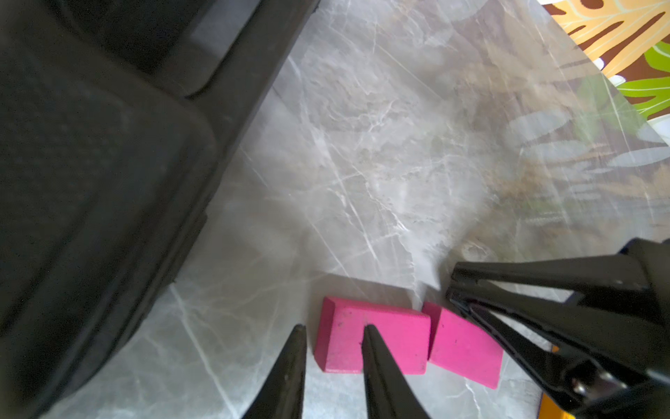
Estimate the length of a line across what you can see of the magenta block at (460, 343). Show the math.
Physical size ≈ 2.8 cm
Edges: (449, 370), (470, 323)
Apparent size = √((470 − 449)² + (370 − 323)²) = 51 px
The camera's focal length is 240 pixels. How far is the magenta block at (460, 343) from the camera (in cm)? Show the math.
Depth = focal length × physical size ÷ apparent size = 240 × 2.8 ÷ 51 = 13.2 cm
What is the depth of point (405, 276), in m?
0.145
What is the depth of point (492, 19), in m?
0.216
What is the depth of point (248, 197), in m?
0.114
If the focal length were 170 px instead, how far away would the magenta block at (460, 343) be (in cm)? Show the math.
Depth = focal length × physical size ÷ apparent size = 170 × 2.8 ÷ 51 = 9.3 cm
